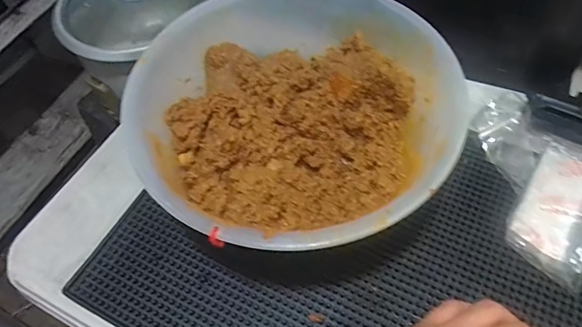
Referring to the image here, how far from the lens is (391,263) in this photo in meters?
0.350

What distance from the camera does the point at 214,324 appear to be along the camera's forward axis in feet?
1.115

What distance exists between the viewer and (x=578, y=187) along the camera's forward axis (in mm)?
346

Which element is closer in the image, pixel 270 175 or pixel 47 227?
pixel 270 175

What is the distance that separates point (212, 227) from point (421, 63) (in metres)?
0.213

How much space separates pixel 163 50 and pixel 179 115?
0.172 ft

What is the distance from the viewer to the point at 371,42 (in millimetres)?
370

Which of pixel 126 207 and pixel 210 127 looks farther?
pixel 126 207

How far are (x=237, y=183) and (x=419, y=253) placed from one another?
16.1 centimetres

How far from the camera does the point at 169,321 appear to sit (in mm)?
345

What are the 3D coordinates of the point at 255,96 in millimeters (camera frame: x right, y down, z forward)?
(-30, -57, 370)

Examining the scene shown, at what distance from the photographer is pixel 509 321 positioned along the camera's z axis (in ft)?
0.913

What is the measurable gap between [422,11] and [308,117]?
8.11 inches

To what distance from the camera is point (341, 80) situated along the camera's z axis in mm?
381

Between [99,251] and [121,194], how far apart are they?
51mm

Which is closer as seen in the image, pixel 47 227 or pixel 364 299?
pixel 364 299

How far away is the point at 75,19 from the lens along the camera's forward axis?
70.9 centimetres

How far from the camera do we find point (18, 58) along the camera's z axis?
1.337 meters

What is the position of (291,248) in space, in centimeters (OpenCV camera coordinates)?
(0.0, 4.8, 24.8)

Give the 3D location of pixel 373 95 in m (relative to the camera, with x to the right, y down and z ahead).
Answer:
(0.073, -0.060, 0.377)

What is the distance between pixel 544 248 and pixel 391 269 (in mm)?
125
